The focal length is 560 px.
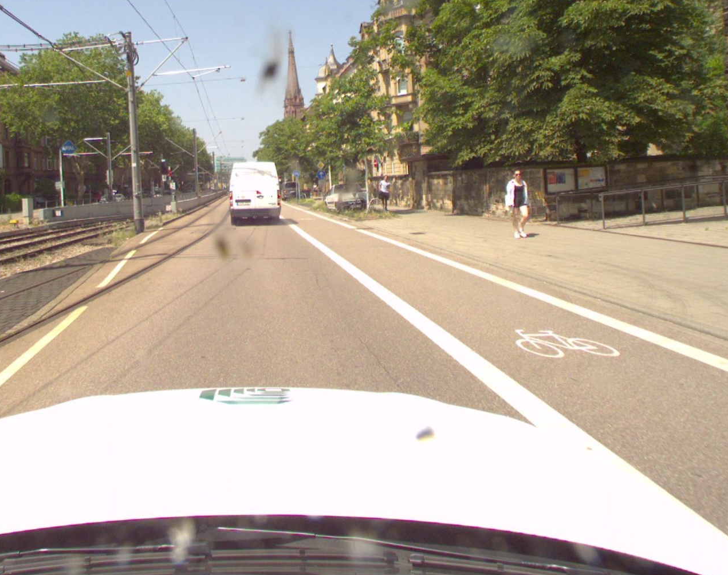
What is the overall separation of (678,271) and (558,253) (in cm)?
245

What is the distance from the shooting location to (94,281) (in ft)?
28.8

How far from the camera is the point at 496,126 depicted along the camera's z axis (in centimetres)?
2083

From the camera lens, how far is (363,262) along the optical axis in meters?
11.2

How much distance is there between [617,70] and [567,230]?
24.9 feet

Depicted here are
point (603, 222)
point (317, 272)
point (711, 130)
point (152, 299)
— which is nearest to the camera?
point (152, 299)

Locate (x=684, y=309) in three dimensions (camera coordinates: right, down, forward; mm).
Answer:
(3420, 145, 7318)

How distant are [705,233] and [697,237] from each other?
2.83ft

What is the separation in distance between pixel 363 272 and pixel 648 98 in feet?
35.4

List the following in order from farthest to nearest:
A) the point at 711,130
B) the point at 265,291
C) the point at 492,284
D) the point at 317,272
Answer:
the point at 711,130
the point at 317,272
the point at 492,284
the point at 265,291

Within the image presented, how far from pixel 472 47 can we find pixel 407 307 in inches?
512

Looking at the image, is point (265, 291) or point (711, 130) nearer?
point (265, 291)

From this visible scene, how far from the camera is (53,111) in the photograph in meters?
51.2

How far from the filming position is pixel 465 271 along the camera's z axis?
1053 centimetres

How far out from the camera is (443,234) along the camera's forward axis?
16457 mm

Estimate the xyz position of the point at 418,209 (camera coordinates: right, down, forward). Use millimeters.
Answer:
(2500, -3896, 28898)

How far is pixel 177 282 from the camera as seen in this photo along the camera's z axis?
341 inches

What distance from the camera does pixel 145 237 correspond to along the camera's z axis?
688 inches

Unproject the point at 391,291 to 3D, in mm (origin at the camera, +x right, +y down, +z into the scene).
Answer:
(315, 25, 8347)

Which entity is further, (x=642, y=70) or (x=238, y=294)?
(x=642, y=70)

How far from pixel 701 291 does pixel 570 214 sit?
35.6 ft

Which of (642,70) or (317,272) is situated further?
(642,70)

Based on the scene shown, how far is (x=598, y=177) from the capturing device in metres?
18.5
